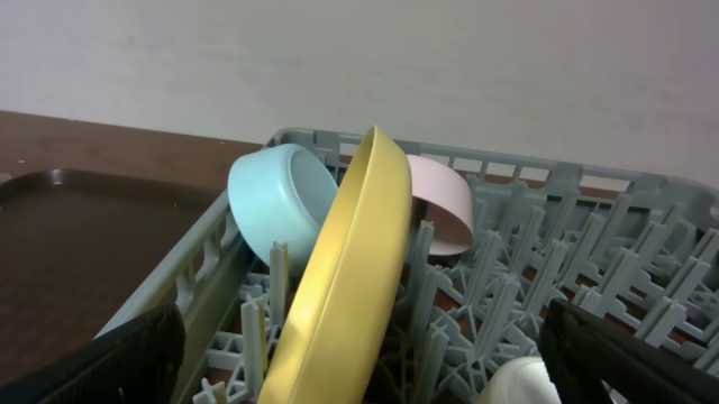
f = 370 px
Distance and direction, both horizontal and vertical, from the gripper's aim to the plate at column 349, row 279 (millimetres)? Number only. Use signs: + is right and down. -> (-2, -2)
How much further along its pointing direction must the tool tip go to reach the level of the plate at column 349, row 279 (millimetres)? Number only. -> 21
